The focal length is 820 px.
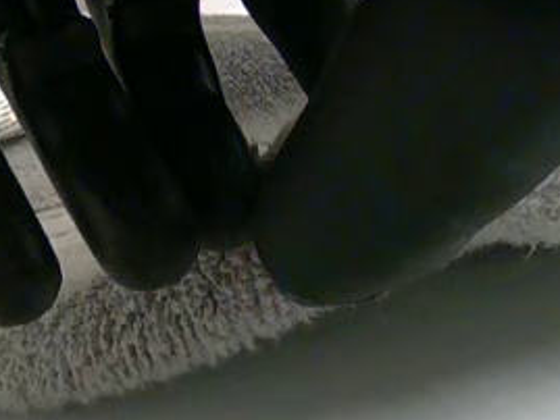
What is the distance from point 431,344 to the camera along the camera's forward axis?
0.649 feet

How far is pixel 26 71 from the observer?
125mm

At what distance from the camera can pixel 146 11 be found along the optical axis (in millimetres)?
141

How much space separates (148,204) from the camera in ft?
0.394

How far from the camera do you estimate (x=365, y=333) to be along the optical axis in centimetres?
20.6

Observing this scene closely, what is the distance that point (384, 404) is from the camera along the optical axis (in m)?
0.183

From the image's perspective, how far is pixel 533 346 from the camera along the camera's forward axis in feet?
0.626

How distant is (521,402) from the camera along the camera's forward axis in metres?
0.176

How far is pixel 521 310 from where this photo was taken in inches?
7.99
